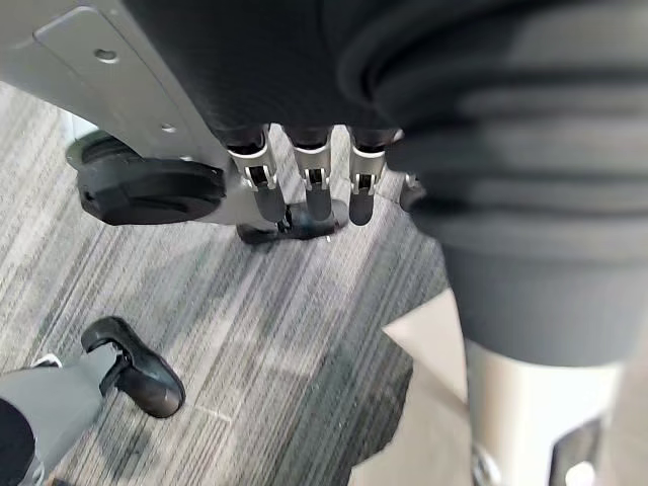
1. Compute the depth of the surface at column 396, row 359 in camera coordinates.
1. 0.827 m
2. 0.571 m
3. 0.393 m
2
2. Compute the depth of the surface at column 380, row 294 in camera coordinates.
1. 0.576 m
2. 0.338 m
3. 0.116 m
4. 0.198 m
1
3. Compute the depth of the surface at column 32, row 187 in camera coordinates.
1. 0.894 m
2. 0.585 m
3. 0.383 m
2
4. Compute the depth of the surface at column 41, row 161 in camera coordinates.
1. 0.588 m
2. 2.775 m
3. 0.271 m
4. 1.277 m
1
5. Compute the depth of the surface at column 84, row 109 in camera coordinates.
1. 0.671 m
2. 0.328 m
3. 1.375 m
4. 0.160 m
4
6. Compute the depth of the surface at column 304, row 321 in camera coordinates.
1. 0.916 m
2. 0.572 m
2
